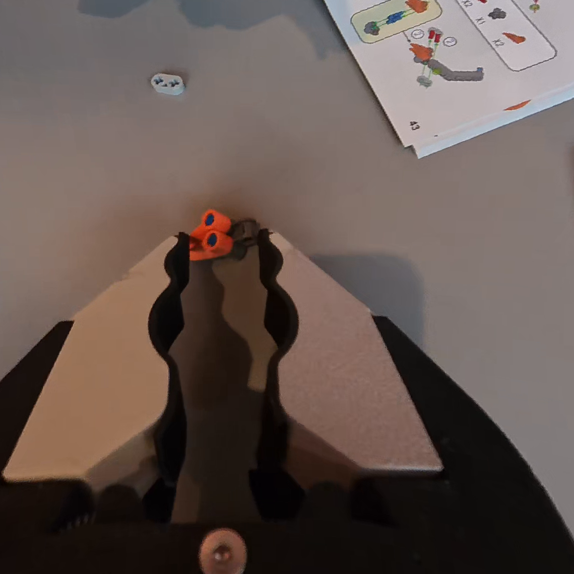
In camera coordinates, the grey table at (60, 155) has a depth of 17 centimetres.
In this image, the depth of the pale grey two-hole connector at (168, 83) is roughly 18 centimetres.
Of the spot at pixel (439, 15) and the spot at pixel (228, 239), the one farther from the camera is the spot at pixel (439, 15).
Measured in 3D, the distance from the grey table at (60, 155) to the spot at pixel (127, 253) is 6 centimetres.
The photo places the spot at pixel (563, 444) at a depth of 14 centimetres.
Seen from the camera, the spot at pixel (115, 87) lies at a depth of 18 centimetres.
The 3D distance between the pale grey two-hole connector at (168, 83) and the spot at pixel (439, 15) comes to 12 centimetres.
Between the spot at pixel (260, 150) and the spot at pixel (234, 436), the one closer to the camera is the spot at pixel (234, 436).
